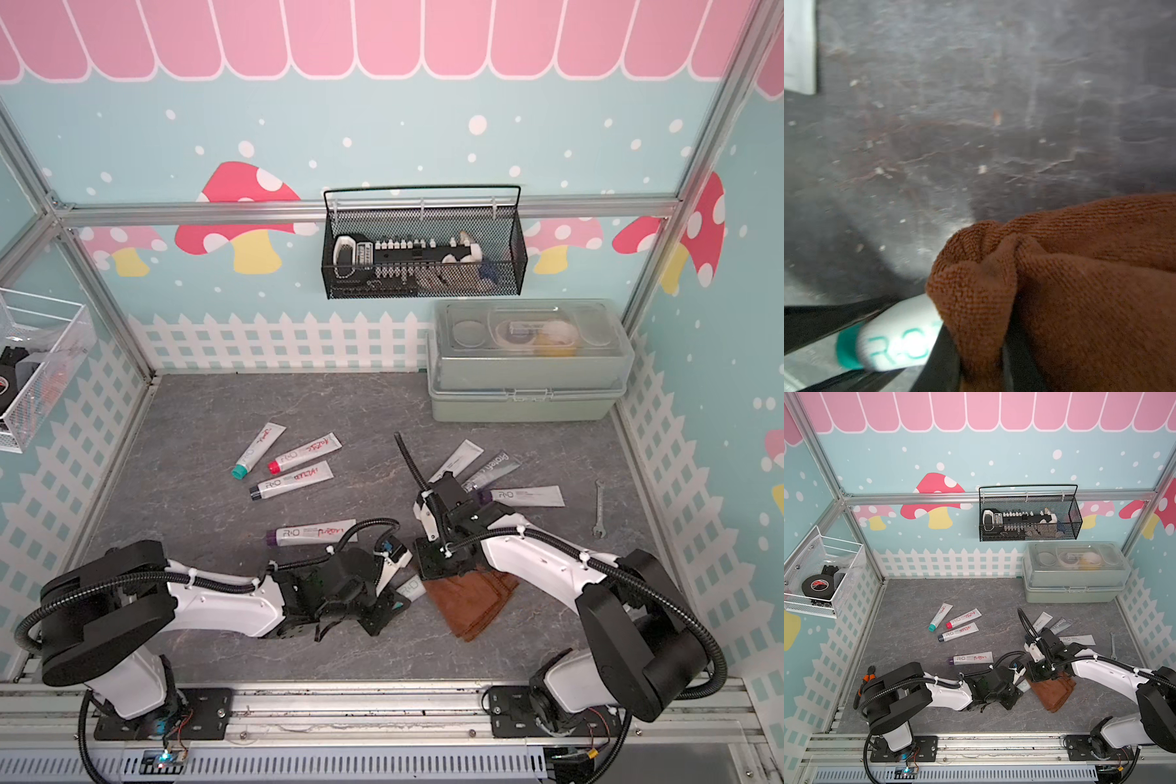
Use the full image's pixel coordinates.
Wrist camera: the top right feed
<question>At what distance from the camera does the spot at pixel (794, 190) appear?</question>
<answer>6.2 inches</answer>
<question>What's the distance from my viewpoint to the spot at pixel (1096, 228)?</question>
<answer>3.6 inches</answer>
<question>What depth would a depth sensor at the camera report for the spot at pixel (886, 63)?</question>
<answer>4.6 inches</answer>
<question>How much is the distance from the spot at pixel (1031, 171) to the spot at pixel (794, 190)?</question>
<answer>6.5 inches</answer>
<question>What depth would a depth sensor at the camera report for the spot at pixel (891, 84)?</question>
<answer>4.7 inches</answer>
<question>the depth at the spot at pixel (1032, 165)?</question>
<answer>4.2 inches</answer>
